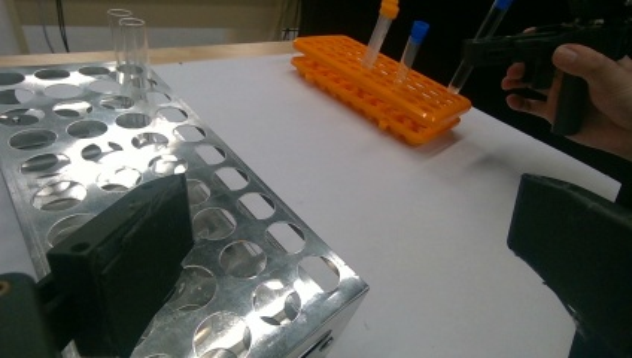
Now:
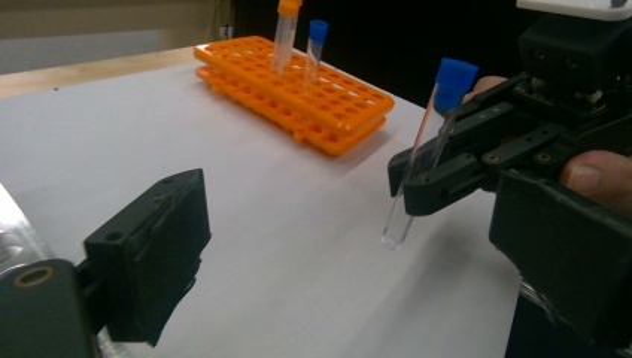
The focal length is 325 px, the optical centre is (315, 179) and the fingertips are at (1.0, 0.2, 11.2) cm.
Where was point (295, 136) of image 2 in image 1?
[381, 124]
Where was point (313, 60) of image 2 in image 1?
[409, 56]
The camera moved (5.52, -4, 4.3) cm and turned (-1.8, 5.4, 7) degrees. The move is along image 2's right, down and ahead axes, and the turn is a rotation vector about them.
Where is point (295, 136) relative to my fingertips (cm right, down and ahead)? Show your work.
In image 1: (381, 124)
Lens distortion: small
Corrected for the turn = (381, 124) rotated by (1.8, -5.4, -7) degrees = (342, 109)
Disparity in x = 342 - 295 = 47 px
Pixels from centre = 342 - 315 = 27 px
Depth = (focal length · move right - pixels from centre · move ahead) / disparity = (325 · 5.52 - 27 · 4.3) / 47 = (1794 - 116.1) / 47 = 1677.9 / 47 = 35.7 cm
Right of the camera = (x - centre x) · depth / focal length = (295 - 315) · 35.7 / 325 = -2.2 cm
Down from the camera = (y - centre y) · depth / focal length = (136 - 179) · 35.7 / 325 = -4.7 cm
Offset = (right, down, depth) - fingertips = (-2.2, -4.7, 35.7) - (1.0, 0.2, 11.2) = (-3.2, -4.9, 24.5) cm
Between the fingers? no
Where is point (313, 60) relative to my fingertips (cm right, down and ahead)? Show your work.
In image 1: (409, 56)
Lens distortion: small
Corrected for the turn = (409, 56) rotated by (1.8, -5.4, -7) degrees = (362, 38)
Disparity in x = 362 - 313 = 49 px
Pixels from centre = 362 - 315 = 47 px
Depth = (focal length · move right - pixels from centre · move ahead) / disparity = (325 · 5.52 - 47 · 4.3) / 49 = (1794 - 202.1) / 49 = 1591.9 / 49 = 32.5 cm
Right of the camera = (x - centre x) · depth / focal length = (313 - 315) · 32.5 / 325 = -0.2 cm
Down from the camera = (y - centre y) · depth / focal length = (60 - 179) · 32.5 / 325 = -11.9 cm
Offset = (right, down, depth) - fingertips = (-0.2, -11.9, 32.5) - (1.0, 0.2, 11.2) = (-1.2, -12.1, 21.3) cm
Between the fingers? no
